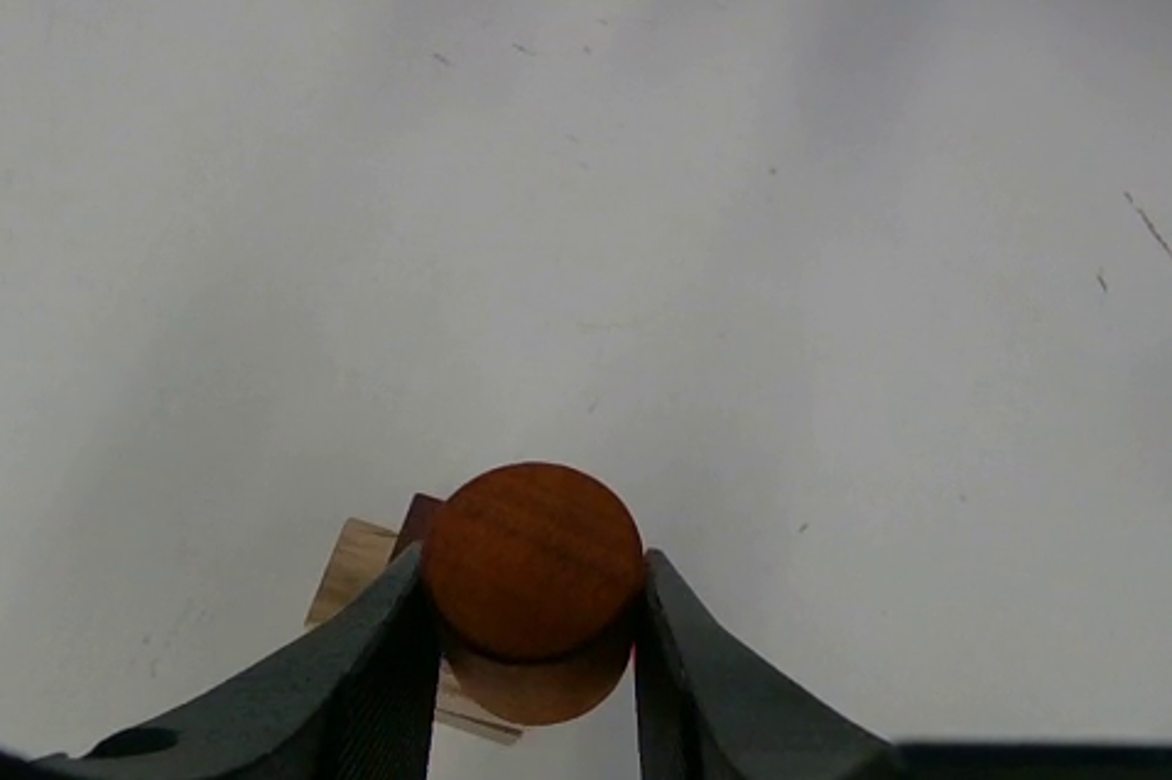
1. would the round reddish-brown wood block be more than 5 centimeters across
no
2. Compute the depth of the round reddish-brown wood block in camera coordinates. [cm]
12.6
